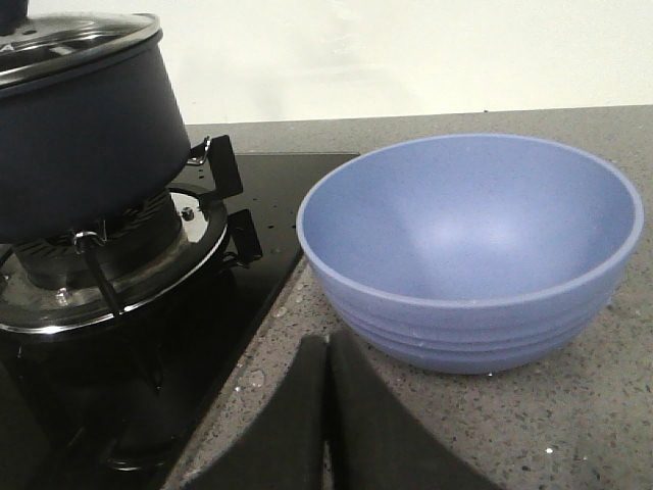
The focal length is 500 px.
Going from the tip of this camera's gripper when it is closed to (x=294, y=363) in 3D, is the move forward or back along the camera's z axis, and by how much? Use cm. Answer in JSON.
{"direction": "back", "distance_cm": 2.1}

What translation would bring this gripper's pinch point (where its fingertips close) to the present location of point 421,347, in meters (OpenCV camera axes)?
(0.034, 0.012, 0.075)

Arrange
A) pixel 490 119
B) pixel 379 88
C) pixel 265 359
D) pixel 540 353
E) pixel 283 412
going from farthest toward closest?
pixel 379 88 → pixel 490 119 → pixel 265 359 → pixel 540 353 → pixel 283 412

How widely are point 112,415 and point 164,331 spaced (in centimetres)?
5.7

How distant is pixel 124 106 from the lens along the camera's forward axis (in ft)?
0.909

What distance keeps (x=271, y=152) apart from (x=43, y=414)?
32.1cm

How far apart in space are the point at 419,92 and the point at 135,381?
0.404 m

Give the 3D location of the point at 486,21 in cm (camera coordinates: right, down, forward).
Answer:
(14.8, -20.2, 48.0)

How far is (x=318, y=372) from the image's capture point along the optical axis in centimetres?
9.3

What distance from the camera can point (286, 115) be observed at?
22.96 inches

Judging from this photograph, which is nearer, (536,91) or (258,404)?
(258,404)

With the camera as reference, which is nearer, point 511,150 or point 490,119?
point 511,150

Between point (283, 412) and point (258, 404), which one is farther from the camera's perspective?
point (258, 404)

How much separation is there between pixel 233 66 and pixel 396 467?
0.559 meters

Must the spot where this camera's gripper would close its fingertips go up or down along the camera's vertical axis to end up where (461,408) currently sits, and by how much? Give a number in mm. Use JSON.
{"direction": "down", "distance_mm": 44}

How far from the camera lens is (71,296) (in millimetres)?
321

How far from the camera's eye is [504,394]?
8.78 inches

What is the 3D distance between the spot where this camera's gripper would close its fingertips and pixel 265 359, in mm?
155

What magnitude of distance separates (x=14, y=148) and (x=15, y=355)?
124 millimetres

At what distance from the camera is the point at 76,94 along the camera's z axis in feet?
0.833

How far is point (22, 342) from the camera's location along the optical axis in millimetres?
302

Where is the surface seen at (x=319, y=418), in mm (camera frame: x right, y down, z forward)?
(-2, 29, 79)

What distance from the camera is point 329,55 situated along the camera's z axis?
533 mm

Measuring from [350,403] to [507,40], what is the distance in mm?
485

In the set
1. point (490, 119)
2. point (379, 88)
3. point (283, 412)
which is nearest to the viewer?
point (283, 412)

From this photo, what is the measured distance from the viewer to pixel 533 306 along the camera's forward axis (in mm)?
169

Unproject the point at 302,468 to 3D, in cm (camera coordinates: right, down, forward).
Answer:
(-0.4, 3.0, 6.5)
